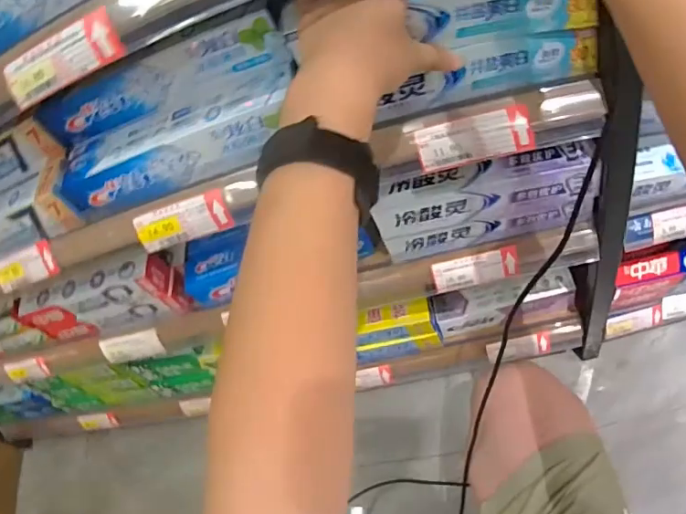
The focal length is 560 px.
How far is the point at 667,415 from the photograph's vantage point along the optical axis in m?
0.720

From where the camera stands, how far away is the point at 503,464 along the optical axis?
0.548 meters

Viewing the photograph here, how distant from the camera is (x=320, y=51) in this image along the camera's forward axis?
1.031 feet

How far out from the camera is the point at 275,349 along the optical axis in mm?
223

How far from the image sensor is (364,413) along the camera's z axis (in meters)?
0.926

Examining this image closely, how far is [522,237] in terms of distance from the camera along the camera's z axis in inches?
22.90

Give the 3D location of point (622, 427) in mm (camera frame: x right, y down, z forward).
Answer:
(418, 239, 729)

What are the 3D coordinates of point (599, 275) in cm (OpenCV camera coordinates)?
(30.8, 1.6, 62.4)

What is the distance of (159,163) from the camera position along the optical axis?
453 mm

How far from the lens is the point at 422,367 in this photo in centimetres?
80.4

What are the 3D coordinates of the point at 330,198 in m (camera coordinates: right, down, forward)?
(-0.006, -0.026, 0.254)

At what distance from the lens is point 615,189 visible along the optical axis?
49.6 cm
